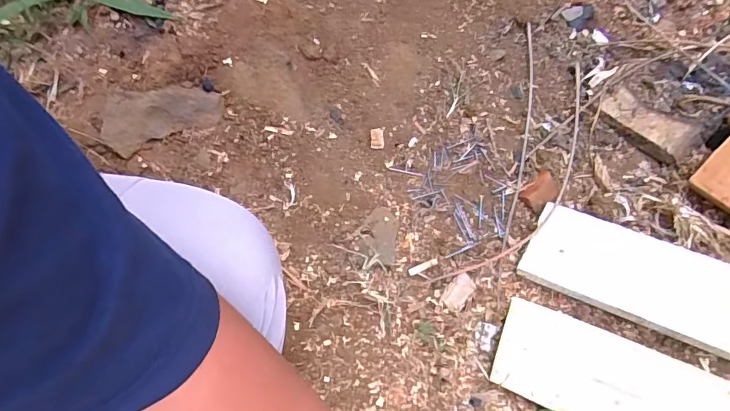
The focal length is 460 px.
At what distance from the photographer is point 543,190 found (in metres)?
0.529

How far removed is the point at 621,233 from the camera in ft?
1.624

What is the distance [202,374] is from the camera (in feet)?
0.718

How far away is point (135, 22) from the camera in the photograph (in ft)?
1.668

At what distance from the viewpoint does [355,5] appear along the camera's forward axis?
0.579 m

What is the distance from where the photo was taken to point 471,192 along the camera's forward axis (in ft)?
1.759

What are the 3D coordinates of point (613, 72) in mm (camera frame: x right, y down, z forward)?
(330, -176, 604)

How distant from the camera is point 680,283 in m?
0.467

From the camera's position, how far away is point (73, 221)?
168 millimetres

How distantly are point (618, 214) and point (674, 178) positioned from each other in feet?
0.289

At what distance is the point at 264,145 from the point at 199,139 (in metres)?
0.069

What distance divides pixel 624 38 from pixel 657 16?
0.064 metres

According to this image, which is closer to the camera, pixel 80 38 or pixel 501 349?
pixel 501 349

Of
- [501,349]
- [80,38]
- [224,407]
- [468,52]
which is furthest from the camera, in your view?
[468,52]

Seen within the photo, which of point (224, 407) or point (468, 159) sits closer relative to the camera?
point (224, 407)

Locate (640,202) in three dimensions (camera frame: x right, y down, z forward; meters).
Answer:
(0.324, -0.004, 0.537)

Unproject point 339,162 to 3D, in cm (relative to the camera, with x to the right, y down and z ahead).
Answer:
(-3.0, -4.9, 52.6)

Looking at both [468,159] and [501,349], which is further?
[468,159]

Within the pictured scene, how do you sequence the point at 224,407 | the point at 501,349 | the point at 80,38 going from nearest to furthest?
1. the point at 224,407
2. the point at 501,349
3. the point at 80,38

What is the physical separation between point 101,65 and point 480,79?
441 mm

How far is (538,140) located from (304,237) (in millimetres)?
312

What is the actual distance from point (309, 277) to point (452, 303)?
0.150 metres

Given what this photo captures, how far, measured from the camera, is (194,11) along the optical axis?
0.518m
